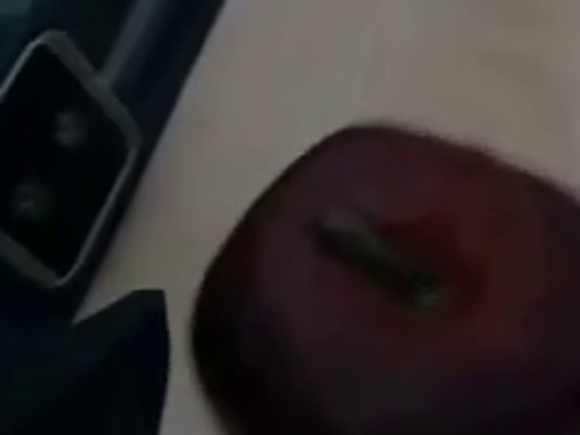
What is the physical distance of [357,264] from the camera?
10.3 cm

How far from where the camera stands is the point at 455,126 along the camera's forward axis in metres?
0.192

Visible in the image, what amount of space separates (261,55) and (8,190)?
81 mm

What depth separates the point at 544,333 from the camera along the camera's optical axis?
9.6 cm

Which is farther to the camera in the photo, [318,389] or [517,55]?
[517,55]

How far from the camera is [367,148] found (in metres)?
0.113

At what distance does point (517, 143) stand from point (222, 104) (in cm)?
7.7

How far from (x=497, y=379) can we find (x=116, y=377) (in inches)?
1.71

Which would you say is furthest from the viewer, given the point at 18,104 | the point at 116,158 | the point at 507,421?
the point at 116,158

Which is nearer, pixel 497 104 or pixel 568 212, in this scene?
pixel 568 212

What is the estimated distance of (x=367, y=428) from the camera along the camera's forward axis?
0.308ft

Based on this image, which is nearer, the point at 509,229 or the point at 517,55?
the point at 509,229

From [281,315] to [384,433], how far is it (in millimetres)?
19

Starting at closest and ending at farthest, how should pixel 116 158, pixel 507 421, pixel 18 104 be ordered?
pixel 507 421 < pixel 18 104 < pixel 116 158

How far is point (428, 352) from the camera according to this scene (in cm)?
9.6

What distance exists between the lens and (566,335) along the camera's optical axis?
3.80 inches

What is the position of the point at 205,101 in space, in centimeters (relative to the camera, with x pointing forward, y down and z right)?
(21.5, -3.1, -2.2)

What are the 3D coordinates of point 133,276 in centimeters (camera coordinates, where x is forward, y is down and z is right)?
(19.5, 1.4, -3.6)

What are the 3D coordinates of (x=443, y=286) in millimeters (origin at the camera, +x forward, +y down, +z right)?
(100, 9, 19)

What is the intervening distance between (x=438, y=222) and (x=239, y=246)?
0.089ft

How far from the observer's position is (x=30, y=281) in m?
0.175

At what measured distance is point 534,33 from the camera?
0.653 feet
